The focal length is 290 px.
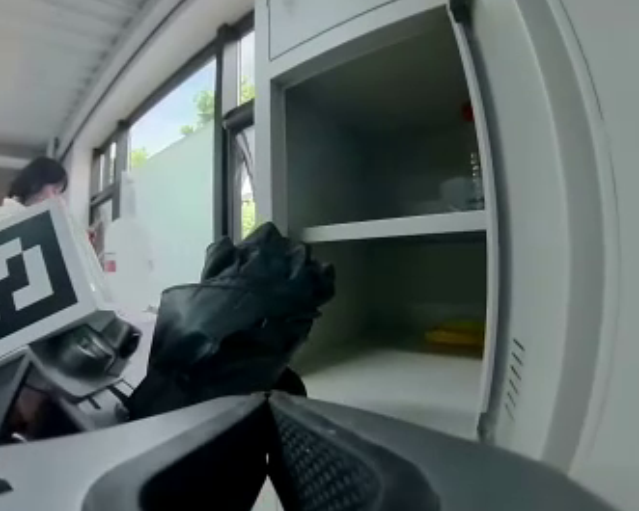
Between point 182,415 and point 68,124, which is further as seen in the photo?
point 68,124

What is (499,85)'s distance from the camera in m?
0.202

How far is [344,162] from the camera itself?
53.4 cm

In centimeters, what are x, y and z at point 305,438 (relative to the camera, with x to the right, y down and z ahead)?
(-0.3, 5.7, 8.3)

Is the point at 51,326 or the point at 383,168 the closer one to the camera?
the point at 51,326

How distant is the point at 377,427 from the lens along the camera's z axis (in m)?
0.083

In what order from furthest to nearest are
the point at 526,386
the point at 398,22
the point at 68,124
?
the point at 68,124 > the point at 398,22 > the point at 526,386

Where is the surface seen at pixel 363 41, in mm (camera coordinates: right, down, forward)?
(59, -248, 295)

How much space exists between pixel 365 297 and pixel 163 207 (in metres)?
1.822

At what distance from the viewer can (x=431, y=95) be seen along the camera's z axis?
44.6 cm

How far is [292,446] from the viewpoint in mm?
88

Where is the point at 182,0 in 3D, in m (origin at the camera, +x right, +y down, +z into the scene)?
(-0.794, -1.595, 1.314)

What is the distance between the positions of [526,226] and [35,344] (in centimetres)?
28.3

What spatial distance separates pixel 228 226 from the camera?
4.798 feet

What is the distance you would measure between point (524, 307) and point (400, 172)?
1.647 ft

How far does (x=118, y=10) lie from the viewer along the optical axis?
4.553ft

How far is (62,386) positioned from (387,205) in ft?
2.166

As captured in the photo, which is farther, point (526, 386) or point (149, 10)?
point (149, 10)

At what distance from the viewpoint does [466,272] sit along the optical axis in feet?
1.987

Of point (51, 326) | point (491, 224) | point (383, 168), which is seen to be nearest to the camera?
point (51, 326)

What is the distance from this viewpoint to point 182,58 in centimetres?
173.6

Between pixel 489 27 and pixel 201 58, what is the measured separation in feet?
7.089

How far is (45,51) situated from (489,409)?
3.254 meters
